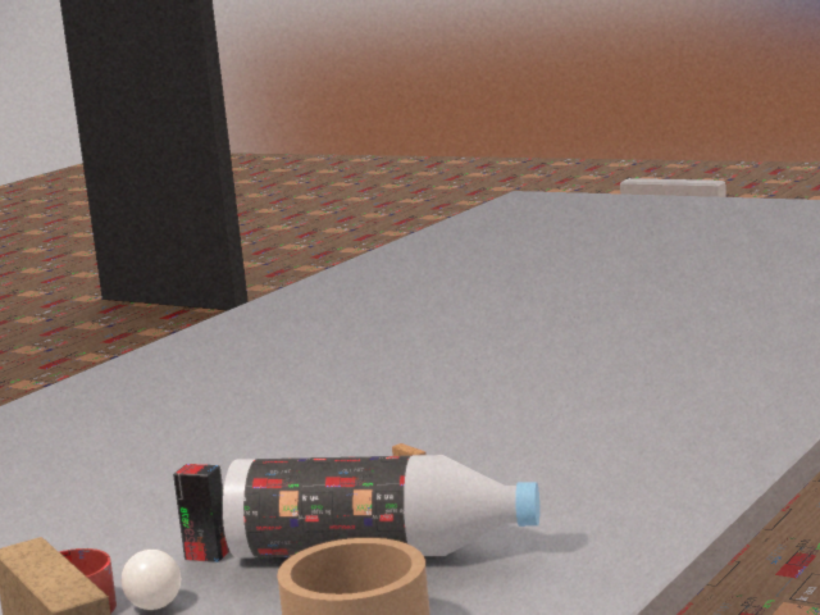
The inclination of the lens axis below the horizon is 15°.
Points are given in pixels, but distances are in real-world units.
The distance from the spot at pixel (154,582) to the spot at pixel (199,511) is 0.09 m.
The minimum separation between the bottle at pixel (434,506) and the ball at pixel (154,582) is 0.05 m.
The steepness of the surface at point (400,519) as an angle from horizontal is 83°.
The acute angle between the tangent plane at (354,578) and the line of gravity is 0°.
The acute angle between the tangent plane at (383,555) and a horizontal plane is 90°.
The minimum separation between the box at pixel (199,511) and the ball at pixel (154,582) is 0.05 m.
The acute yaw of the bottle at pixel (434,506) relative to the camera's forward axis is 79°.
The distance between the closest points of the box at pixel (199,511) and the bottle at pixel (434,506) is 0.01 m.
